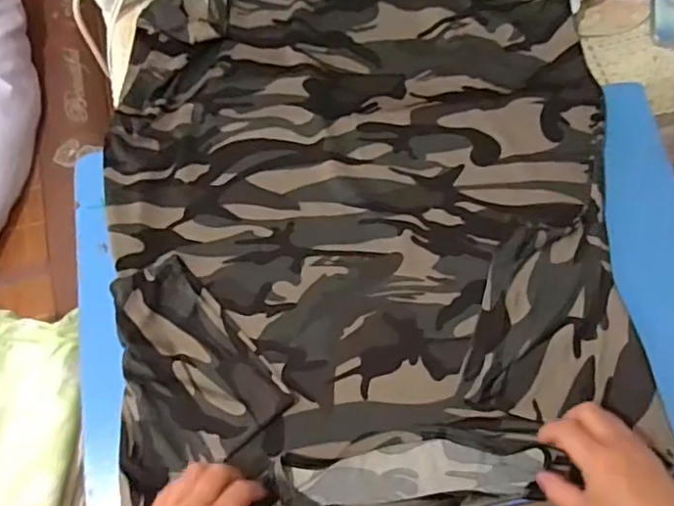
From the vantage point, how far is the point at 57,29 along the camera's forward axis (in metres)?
1.131

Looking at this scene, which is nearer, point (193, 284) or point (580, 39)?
point (193, 284)

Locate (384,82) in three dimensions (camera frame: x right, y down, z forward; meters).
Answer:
(0.053, -0.184, 0.680)

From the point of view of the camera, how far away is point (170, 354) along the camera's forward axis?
0.549 meters

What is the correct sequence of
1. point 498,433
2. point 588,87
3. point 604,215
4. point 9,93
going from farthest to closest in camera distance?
point 9,93, point 588,87, point 604,215, point 498,433

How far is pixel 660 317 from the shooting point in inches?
22.83

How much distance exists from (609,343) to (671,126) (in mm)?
371

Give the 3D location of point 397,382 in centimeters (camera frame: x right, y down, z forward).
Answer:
(5.6, 11.9, 54.7)

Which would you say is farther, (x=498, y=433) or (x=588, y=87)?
(x=588, y=87)

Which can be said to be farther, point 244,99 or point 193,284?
point 244,99

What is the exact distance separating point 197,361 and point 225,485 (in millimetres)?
135

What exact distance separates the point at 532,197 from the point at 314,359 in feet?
0.887

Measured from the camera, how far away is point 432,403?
537mm

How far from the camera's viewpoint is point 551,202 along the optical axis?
60.3 centimetres

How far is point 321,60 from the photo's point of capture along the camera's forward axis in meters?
0.685

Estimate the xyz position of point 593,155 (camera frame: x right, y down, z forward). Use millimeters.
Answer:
(260, -98, 616)

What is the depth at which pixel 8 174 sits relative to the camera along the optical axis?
3.205 ft

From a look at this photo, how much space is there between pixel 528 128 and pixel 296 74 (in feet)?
0.821

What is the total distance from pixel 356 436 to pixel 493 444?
0.396ft

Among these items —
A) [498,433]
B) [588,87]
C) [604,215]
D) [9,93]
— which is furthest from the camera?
[9,93]

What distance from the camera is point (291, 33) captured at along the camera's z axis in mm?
693

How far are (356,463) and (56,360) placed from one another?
0.401 m

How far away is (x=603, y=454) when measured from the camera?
427mm
